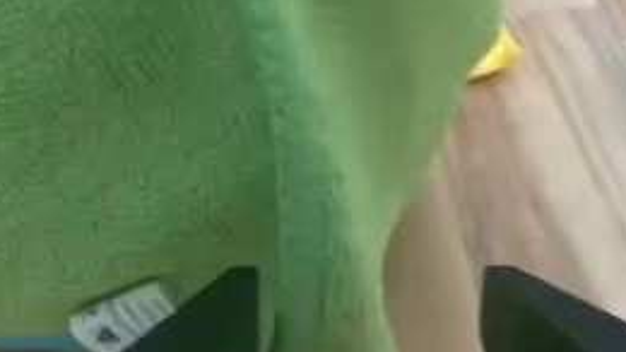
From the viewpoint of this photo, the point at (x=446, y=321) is 23 cm away.
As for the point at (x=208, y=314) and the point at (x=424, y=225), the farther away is the point at (x=424, y=225).
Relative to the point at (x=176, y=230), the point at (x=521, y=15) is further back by 22 cm.
